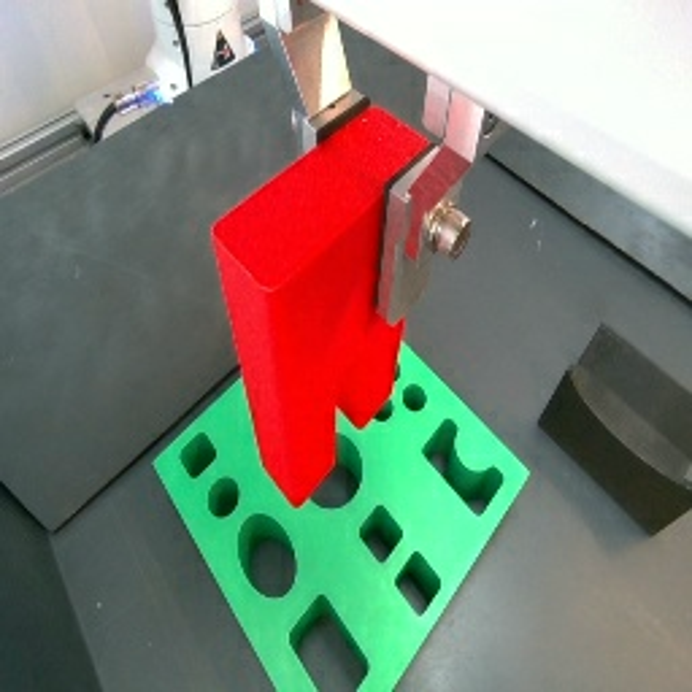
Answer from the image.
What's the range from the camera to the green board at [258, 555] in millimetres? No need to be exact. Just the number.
372
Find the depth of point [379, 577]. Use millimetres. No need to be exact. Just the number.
319
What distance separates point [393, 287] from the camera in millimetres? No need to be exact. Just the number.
140
